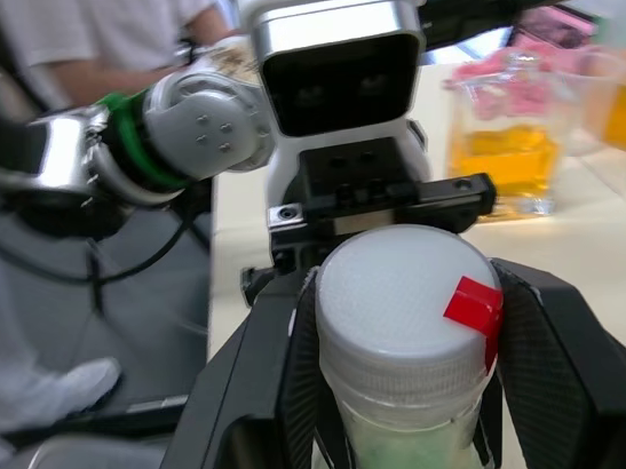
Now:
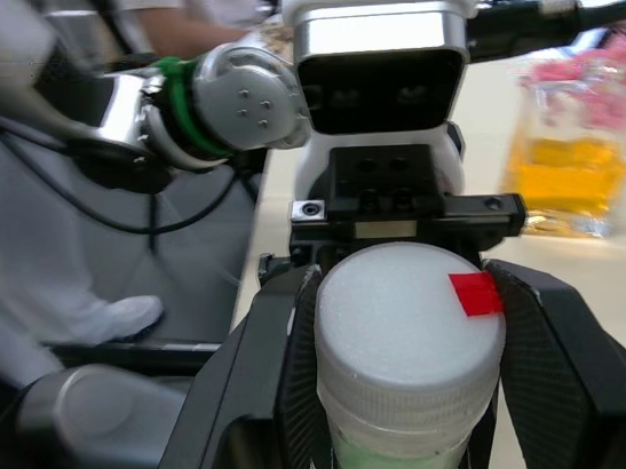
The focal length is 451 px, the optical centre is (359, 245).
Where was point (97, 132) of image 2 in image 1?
[37, 180]
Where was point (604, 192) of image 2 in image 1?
[541, 173]
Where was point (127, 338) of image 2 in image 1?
[84, 410]
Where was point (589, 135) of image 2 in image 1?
[519, 122]
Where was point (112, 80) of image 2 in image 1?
[44, 126]
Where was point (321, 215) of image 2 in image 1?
[298, 217]
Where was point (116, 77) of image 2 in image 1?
[47, 122]
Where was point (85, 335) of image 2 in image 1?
[37, 415]
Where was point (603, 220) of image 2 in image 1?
[545, 198]
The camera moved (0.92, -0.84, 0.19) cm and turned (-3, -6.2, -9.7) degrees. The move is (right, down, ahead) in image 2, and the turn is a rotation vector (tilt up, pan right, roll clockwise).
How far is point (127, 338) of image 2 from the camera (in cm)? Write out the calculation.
In image 1: (84, 410)
Lens distortion: small
With the camera's turn undone = (84, 410) rotated by (3, 6.2, 9.7) degrees = (131, 334)
Shift in x = 131 - 127 = 4 px, too small to triangulate
Depth ~ 108.5 cm
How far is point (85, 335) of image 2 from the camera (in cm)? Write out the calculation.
In image 1: (37, 415)
Lens distortion: small
With the camera's turn undone = (37, 415) rotated by (3, 6.2, 9.7) degrees = (90, 330)
Shift in x = 90 - 85 = 5 px, too small to triangulate
Depth ~ 99.2 cm
